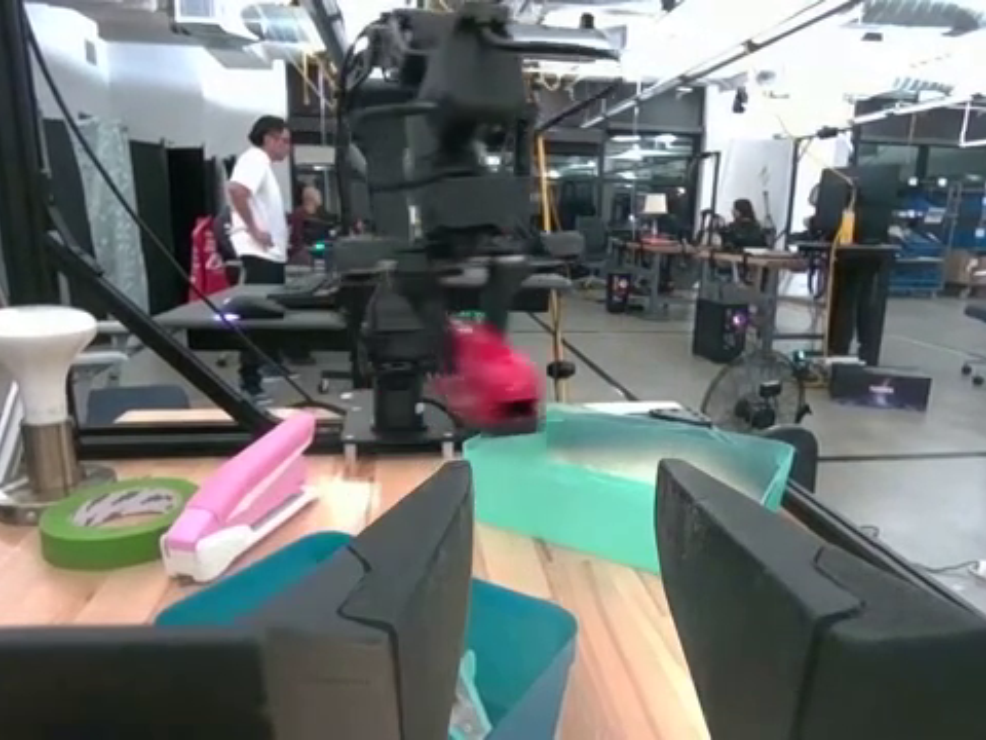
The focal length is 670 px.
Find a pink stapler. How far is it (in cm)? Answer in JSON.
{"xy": [251, 496], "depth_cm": 52.3}
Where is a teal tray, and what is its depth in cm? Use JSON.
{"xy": [565, 475], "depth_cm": 53.1}
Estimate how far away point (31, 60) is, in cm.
62.1
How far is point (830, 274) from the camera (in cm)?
385.2
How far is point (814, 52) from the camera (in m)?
4.970
